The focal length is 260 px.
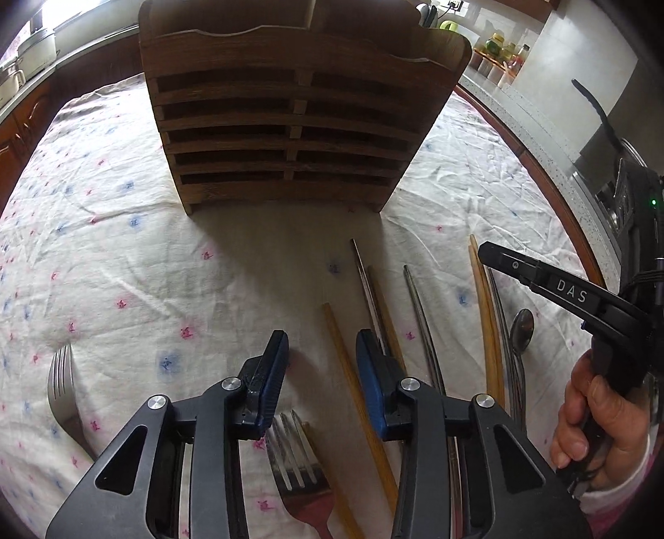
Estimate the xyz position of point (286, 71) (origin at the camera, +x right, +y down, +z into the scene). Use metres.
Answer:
(-0.014, -0.085, 0.083)

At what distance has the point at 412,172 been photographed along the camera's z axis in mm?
218

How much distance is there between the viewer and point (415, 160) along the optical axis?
0.753 ft

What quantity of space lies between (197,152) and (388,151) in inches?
4.20

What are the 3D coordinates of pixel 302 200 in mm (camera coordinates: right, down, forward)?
(-12, -49, 173)

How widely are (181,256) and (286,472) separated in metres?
0.13

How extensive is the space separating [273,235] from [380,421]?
4.79 inches

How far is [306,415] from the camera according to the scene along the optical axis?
0.11 meters

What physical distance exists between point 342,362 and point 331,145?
4.56 inches

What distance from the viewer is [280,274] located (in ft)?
0.48

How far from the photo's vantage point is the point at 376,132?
12.0cm

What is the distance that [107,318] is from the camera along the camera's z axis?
0.11 metres

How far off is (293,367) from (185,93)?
142mm

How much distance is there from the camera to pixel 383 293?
0.15 m

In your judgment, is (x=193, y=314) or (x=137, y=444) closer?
(x=137, y=444)

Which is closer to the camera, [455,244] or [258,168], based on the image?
[258,168]

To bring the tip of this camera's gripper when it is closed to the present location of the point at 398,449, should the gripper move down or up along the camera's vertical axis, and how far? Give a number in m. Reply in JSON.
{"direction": "down", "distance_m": 0.063}

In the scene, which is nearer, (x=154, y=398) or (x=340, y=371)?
(x=154, y=398)

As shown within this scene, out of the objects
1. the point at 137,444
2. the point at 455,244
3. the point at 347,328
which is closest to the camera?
the point at 137,444

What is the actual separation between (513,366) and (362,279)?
0.472 ft

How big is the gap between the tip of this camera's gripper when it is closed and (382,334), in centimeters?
3.7

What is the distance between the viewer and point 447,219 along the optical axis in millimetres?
198

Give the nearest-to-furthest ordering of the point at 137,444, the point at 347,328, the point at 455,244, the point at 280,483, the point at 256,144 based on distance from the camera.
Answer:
the point at 137,444
the point at 280,483
the point at 256,144
the point at 347,328
the point at 455,244

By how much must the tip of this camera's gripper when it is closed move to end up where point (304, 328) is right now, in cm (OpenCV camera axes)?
(-0.8, -0.5, 0.4)

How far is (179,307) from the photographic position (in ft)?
0.41

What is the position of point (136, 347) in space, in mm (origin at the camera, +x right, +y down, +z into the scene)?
(-99, 41, 108)

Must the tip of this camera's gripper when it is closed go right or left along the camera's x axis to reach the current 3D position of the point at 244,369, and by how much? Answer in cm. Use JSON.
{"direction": "left", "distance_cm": 2.9}
